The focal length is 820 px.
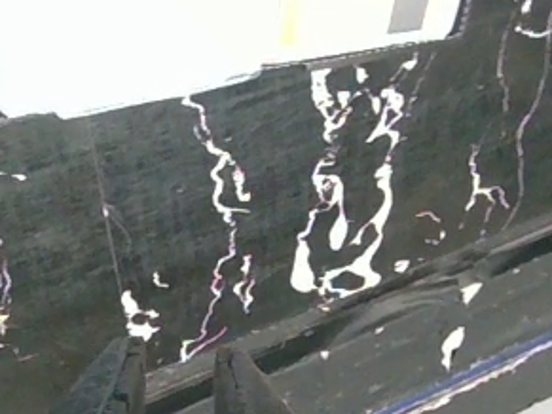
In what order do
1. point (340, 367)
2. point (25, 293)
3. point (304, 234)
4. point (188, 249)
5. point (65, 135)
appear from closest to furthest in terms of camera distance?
point (65, 135)
point (25, 293)
point (188, 249)
point (304, 234)
point (340, 367)

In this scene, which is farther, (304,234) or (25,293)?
(304,234)

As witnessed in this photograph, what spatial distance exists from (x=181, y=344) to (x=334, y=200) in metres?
0.075

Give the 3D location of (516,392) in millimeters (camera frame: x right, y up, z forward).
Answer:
(127, -99, 446)

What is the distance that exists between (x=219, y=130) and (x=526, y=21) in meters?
0.112

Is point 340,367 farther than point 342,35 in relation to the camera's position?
Yes

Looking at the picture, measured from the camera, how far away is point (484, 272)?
36.5cm

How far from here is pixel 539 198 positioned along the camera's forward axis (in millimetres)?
350

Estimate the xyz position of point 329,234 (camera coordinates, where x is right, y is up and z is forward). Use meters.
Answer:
(0.018, -0.010, 0.298)

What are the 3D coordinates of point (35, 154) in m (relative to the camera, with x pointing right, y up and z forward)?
(-0.066, 0.014, 0.219)

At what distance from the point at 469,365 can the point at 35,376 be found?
226 millimetres

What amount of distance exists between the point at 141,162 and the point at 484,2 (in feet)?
0.393

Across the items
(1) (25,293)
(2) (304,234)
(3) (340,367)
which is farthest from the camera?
(3) (340,367)

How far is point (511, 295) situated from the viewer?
38.7 centimetres

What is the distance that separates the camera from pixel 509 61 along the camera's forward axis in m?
0.291

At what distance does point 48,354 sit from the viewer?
0.870 ft

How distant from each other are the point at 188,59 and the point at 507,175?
0.530 feet

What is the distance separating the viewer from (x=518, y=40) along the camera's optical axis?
0.945 ft

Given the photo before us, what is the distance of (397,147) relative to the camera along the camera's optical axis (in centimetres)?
28.9

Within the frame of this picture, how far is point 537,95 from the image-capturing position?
0.309 meters

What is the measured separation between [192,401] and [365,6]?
0.169m

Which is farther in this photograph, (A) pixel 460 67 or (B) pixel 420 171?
(B) pixel 420 171

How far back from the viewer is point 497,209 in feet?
1.115
